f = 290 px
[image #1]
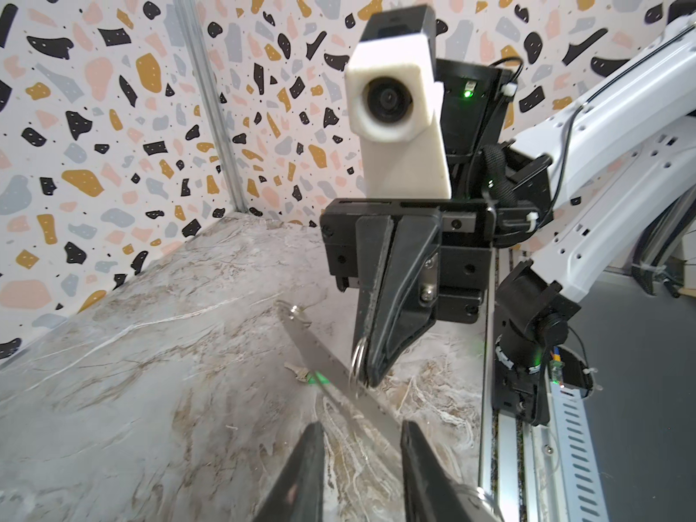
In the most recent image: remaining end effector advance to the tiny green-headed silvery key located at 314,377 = 26 cm
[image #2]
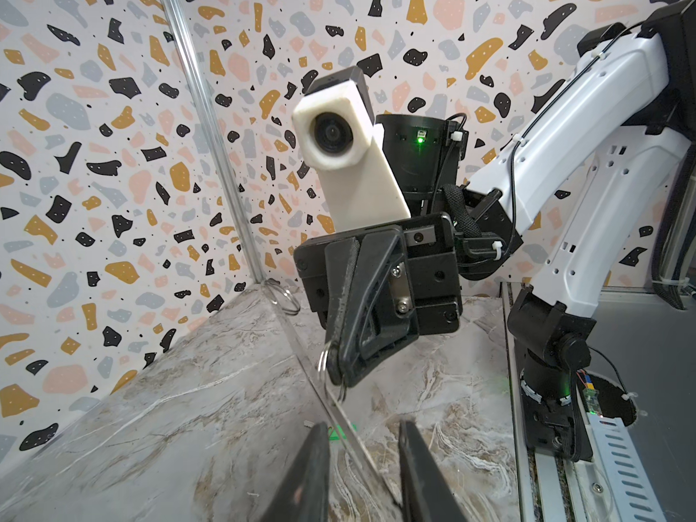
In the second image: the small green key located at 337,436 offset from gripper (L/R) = left by 4 cm
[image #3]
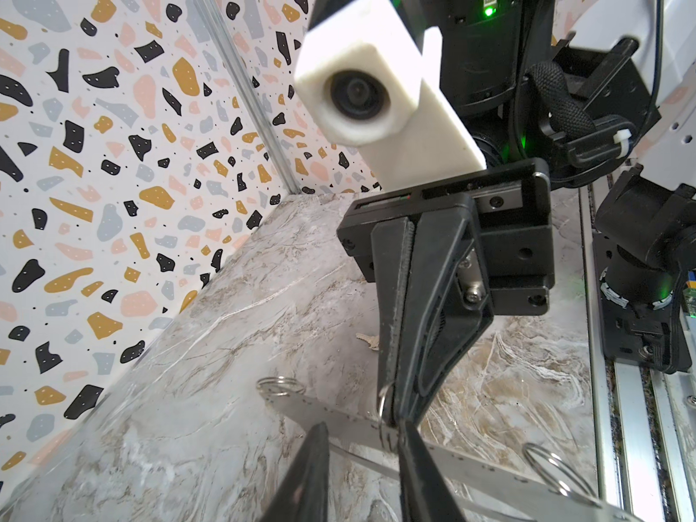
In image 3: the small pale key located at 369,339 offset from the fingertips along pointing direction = 29 cm
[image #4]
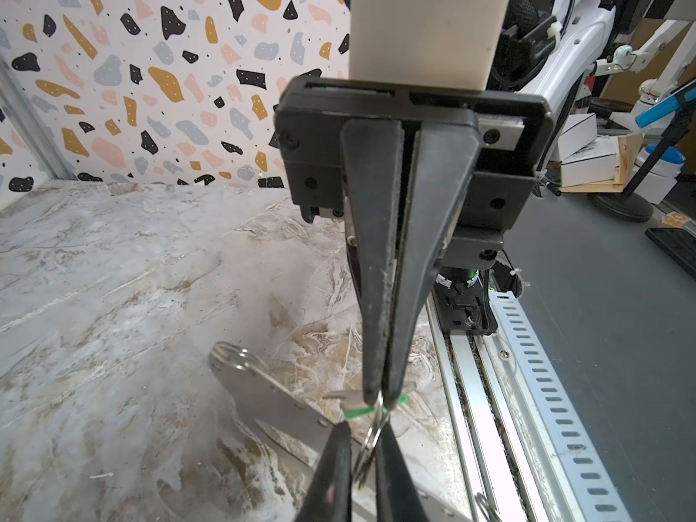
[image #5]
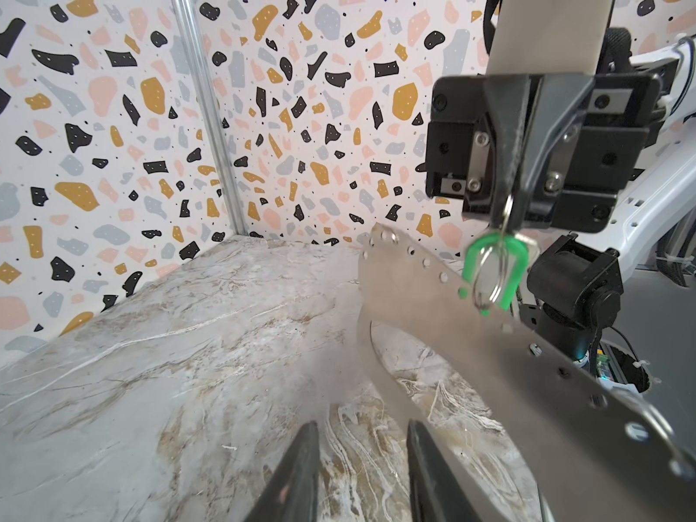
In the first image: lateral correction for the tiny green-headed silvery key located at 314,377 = left
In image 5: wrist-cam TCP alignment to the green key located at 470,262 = right by 4 cm, up by 4 cm
